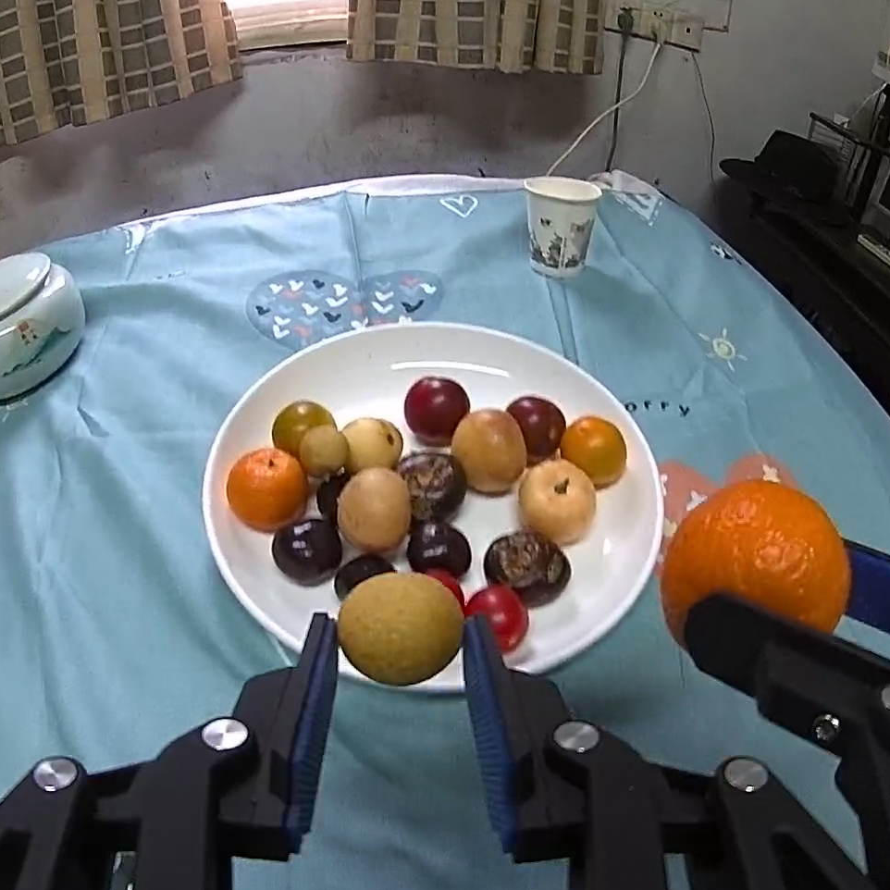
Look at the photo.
[INFO] width of the brown-yellow pear: 2.6 cm
[INFO] the white plate at pixel (601,575) to the brown-yellow pear at pixel (401,626) dist: 20.4 cm
